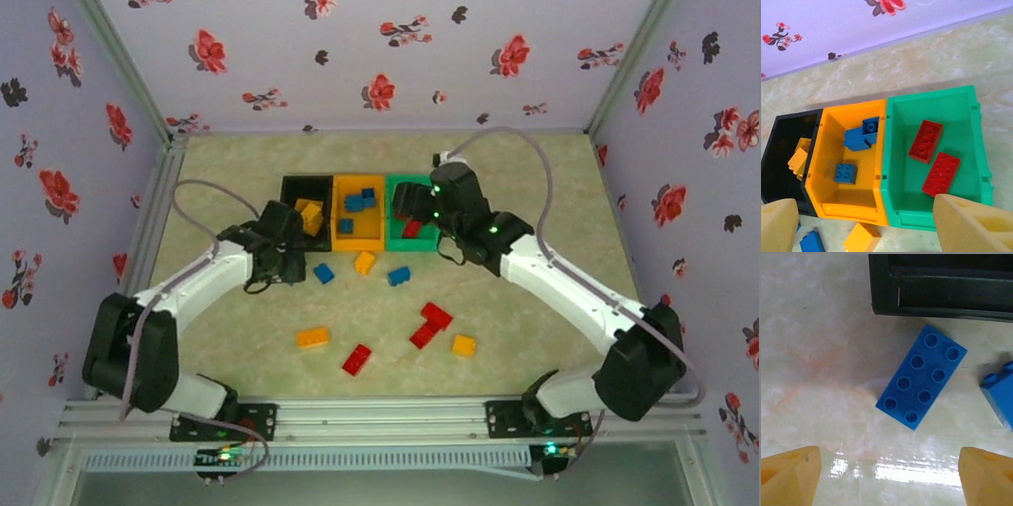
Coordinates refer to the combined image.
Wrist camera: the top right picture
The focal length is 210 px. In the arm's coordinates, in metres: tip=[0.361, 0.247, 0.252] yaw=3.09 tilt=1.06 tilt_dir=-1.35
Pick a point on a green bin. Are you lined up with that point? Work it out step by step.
Green bin: pixel (928, 218)
Spot straight below the gripper: (942, 235)
Offset right in the picture ≈ -0.006 m
Offset up in the picture ≈ 0.018 m
Picture right, in the arm's axes = (cos(yaw), sin(yaw)) = (cos(3.09), sin(3.09)) = (-0.999, 0.052)
Picture up, in the arm's axes = (-sin(yaw), cos(yaw)) = (-0.052, -0.999)
Move = offset right × picture right + offset up × picture up = -0.006 × (-0.999, 0.052) + 0.018 × (-0.052, -0.999) = (0.005, -0.018) m
Goal = tip + move = (0.361, 0.247) + (0.005, -0.018) = (0.366, 0.229) m
Length of the move = √(0.005² + (-0.018)²) = 0.019 m
Lined up (within 0.02 m)? 0.019 < 0.02, so yes
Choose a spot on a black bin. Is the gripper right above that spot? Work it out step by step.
Black bin: pixel (765, 176)
Spot straight below the gripper: (942, 235)
Offset right in the picture ≈ -0.281 m
Offset up in the picture ≈ 0.107 m
Picture right, in the arm's axes = (cos(yaw), sin(yaw)) = (cos(3.09), sin(3.09)) = (-0.999, 0.052)
Picture up, in the arm's axes = (-sin(yaw), cos(yaw)) = (-0.052, -0.999)
Move = offset right × picture right + offset up × picture up = -0.281 × (-0.999, 0.052) + 0.107 × (-0.052, -0.999) = (0.275, -0.122) m
Goal = tip + move = (0.361, 0.247) + (0.275, -0.122) = (0.636, 0.125) m
Length of the move = √(0.275² + (-0.122)²) = 0.301 m
Lined up (within 0.02 m)? 0.301 ≥ 0.02, so no
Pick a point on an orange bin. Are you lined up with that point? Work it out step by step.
Orange bin: pixel (849, 212)
Spot straight below the gripper: (942, 235)
Offset right in the picture ≈ -0.119 m
Offset up in the picture ≈ 0.034 m
Picture right, in the arm's axes = (cos(yaw), sin(yaw)) = (cos(3.09), sin(3.09)) = (-0.999, 0.052)
Picture up, in the arm's axes = (-sin(yaw), cos(yaw)) = (-0.052, -0.999)
Move = offset right × picture right + offset up × picture up = -0.119 × (-0.999, 0.052) + 0.034 × (-0.052, -0.999) = (0.117, -0.040) m
Goal = tip + move = (0.361, 0.247) + (0.117, -0.040) = (0.478, 0.207) m
Length of the move = √(0.117² + (-0.040)²) = 0.124 m
Lined up (within 0.02 m)? 0.124 ≥ 0.02, so no
